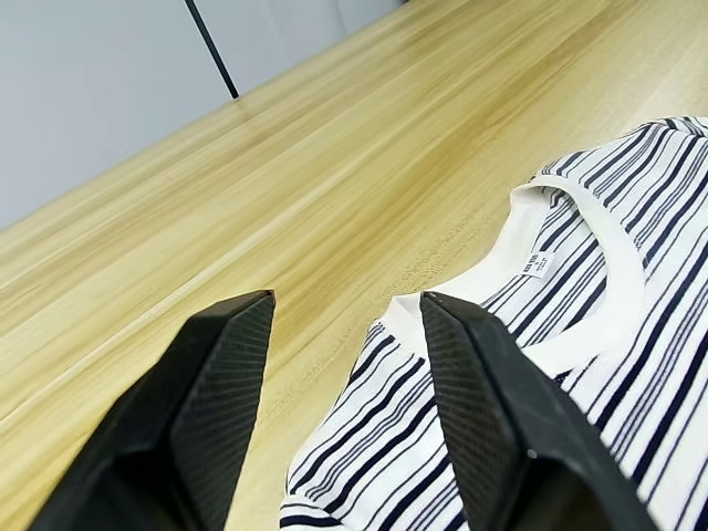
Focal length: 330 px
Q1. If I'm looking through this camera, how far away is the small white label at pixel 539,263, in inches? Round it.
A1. 7 inches.

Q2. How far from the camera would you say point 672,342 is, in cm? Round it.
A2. 14 centimetres.

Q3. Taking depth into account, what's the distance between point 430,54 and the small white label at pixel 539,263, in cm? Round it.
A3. 51 centimetres.

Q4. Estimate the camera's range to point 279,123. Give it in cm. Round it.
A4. 54 centimetres.

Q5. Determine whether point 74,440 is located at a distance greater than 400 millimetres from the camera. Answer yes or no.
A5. No.

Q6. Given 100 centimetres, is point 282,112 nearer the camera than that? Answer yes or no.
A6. Yes.

